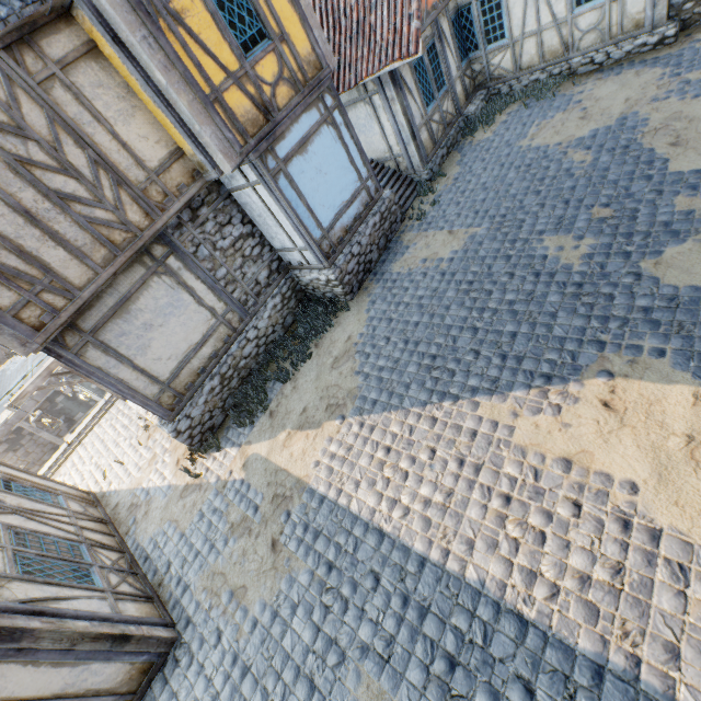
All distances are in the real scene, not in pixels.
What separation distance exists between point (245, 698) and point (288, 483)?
293cm

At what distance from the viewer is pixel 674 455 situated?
13.8 ft

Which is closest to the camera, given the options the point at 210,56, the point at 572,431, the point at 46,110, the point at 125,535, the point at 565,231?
the point at 572,431

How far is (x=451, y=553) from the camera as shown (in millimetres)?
4695

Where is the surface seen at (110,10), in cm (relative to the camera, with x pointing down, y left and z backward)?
(-495, 350, -510)

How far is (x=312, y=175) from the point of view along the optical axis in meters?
8.02

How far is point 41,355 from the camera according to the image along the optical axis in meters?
21.3

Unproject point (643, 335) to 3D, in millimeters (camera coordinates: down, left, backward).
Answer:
(-219, -4336, -5188)

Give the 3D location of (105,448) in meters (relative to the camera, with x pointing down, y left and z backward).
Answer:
(3.02, 7.55, -10.80)

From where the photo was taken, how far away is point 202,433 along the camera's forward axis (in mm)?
8383

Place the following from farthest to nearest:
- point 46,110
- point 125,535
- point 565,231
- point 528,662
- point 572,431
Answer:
point 125,535, point 565,231, point 46,110, point 572,431, point 528,662

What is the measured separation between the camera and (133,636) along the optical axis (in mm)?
5289

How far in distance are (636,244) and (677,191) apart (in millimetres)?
1452

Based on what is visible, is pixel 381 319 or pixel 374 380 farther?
pixel 381 319

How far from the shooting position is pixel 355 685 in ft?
14.3

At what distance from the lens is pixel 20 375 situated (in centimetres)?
2086

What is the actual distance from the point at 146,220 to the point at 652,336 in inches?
340

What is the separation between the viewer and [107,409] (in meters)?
12.3

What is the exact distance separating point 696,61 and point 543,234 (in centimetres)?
616

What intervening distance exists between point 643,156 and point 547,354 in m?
5.30

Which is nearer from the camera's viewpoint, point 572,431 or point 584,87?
point 572,431

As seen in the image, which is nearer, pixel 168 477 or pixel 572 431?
pixel 572 431

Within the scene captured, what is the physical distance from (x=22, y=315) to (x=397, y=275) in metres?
7.34
